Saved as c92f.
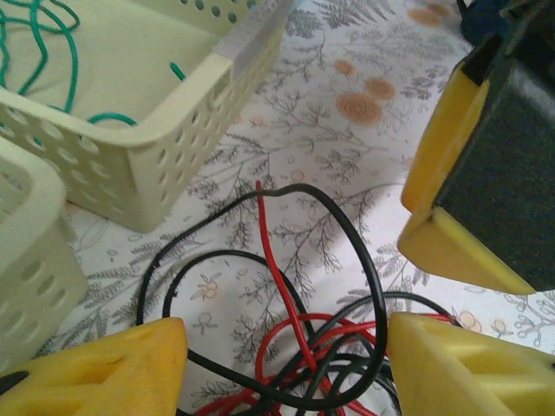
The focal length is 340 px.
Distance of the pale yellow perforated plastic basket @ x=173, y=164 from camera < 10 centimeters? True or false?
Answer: False
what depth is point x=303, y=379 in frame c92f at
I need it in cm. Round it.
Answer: 15 centimeters
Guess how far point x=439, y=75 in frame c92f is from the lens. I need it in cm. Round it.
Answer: 33 centimeters
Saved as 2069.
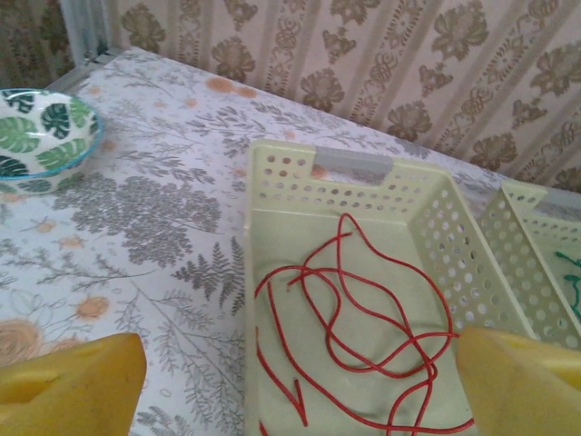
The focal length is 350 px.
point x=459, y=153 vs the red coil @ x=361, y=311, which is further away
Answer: Point x=459, y=153
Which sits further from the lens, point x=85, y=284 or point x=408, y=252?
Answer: Point x=408, y=252
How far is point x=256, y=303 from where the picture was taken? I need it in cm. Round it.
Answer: 30 centimeters
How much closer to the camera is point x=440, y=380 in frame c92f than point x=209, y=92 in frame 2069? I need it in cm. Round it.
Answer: 43 centimeters
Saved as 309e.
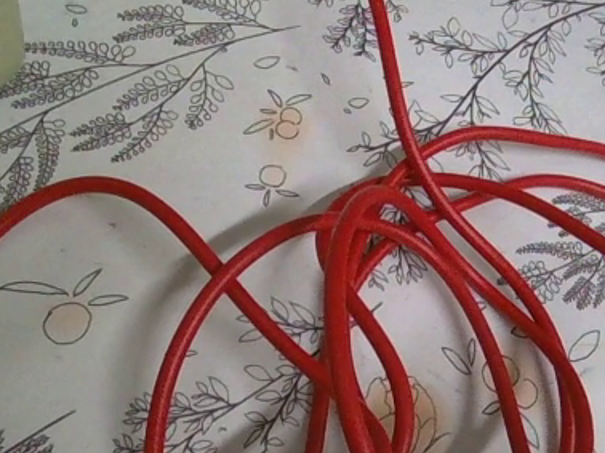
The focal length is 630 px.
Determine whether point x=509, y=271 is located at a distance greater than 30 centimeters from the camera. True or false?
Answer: False
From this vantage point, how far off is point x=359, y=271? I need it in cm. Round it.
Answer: 13 centimeters
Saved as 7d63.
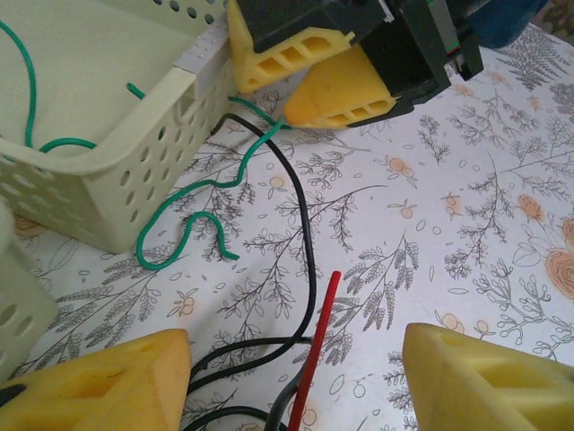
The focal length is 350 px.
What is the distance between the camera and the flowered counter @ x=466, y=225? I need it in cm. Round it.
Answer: 24 centimeters
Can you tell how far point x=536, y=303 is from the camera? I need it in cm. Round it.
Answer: 22 centimeters
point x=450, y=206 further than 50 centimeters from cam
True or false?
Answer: False
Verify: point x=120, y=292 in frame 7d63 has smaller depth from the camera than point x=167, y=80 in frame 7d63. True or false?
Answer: False
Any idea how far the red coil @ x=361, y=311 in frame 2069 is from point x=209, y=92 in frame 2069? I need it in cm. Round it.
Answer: 36 centimeters
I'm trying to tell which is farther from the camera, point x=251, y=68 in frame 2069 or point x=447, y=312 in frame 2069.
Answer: Point x=251, y=68 in frame 2069
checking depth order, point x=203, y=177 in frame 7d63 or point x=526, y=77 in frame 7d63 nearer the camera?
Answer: Point x=203, y=177 in frame 7d63
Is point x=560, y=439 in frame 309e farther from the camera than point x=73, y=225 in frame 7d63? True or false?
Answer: False
